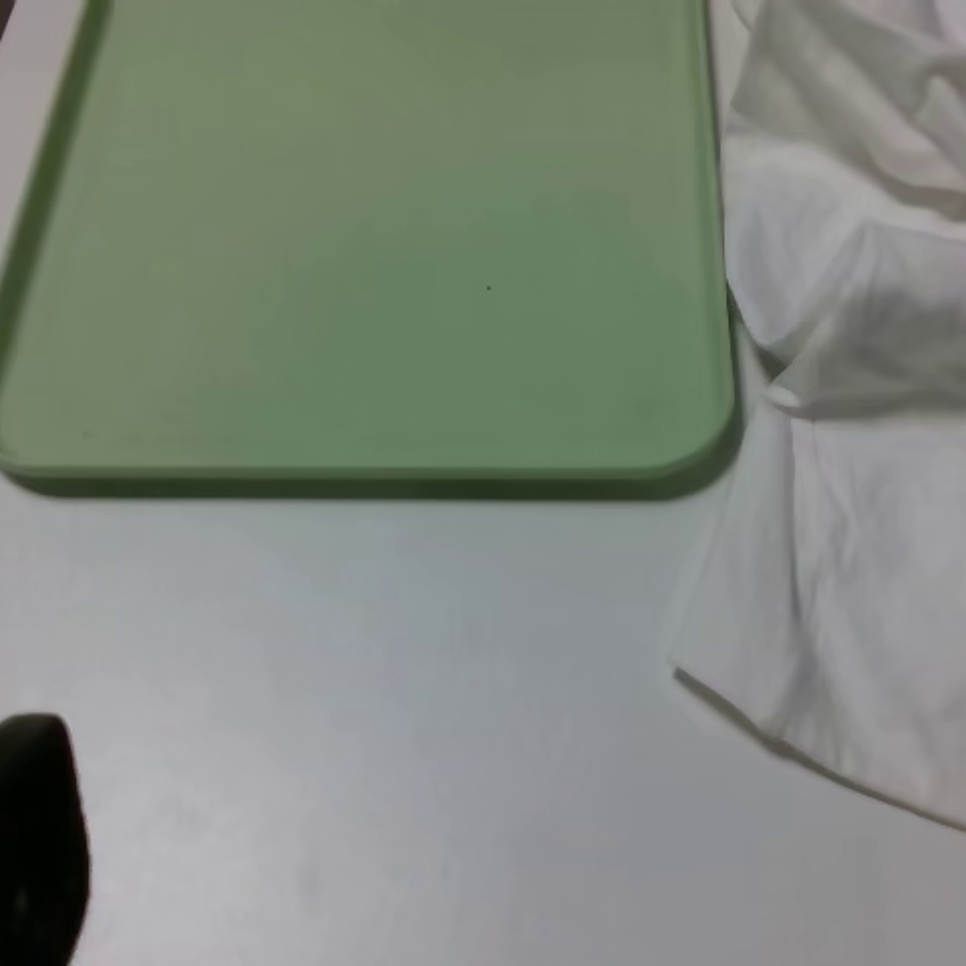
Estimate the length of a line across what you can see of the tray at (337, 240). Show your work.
True size ≈ 26.5 cm
Opposite edges: (11, 241), (719, 241)
Apparent size = 719 − 11 = 708 px
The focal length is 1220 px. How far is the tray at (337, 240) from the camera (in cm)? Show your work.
Depth = focal length × true size ÷ apparent size = 1220 × 26.5 ÷ 708 = 45.7 cm
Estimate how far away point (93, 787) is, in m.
0.361
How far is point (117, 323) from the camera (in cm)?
44.8
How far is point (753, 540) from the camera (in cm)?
39.5
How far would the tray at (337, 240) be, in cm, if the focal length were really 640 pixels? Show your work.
Depth = focal length × true size ÷ apparent size = 640 × 26.5 ÷ 708 = 24.0 cm
